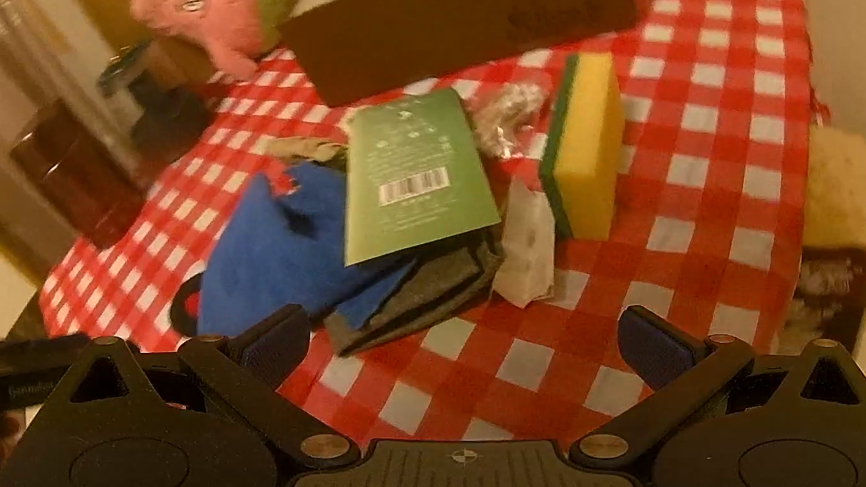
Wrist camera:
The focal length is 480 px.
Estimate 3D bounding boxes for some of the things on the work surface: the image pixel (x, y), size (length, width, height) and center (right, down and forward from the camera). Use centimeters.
1. yellow green sponge: [578, 163]; [10.7, 3.7, 6.7]; [10.3, -6.0, 29.0] cm
2. gray cloth: [449, 273]; [12.2, 3.2, 3.5]; [-1.2, 3.7, 29.8] cm

